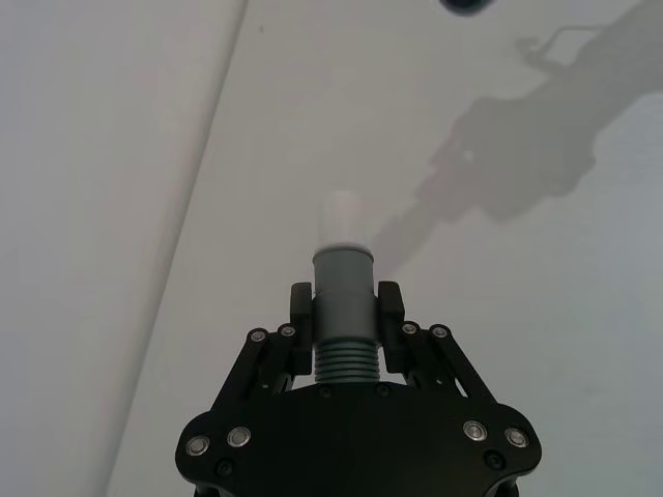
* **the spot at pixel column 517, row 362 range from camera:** 8.0 inches
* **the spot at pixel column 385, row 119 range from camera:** 12.4 inches
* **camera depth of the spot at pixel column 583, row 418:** 7.3 inches
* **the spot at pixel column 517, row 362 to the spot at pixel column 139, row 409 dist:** 8.4 inches
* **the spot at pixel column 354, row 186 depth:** 11.3 inches
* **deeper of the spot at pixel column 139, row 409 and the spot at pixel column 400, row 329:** the spot at pixel column 139, row 409
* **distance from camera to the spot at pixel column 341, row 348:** 5.4 inches
